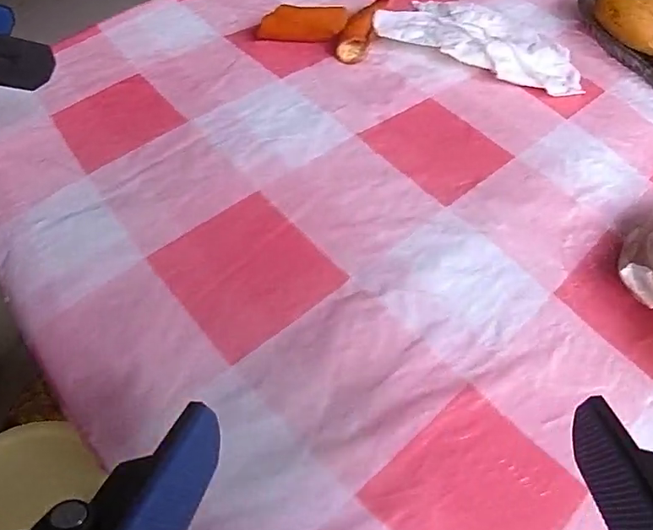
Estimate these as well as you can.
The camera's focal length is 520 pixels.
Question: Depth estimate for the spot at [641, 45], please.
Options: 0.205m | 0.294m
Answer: 0.294m

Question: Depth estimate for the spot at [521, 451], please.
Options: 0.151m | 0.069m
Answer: 0.151m

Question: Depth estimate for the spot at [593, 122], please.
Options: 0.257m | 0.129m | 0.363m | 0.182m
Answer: 0.257m

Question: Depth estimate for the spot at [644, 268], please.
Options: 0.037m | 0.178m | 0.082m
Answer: 0.178m

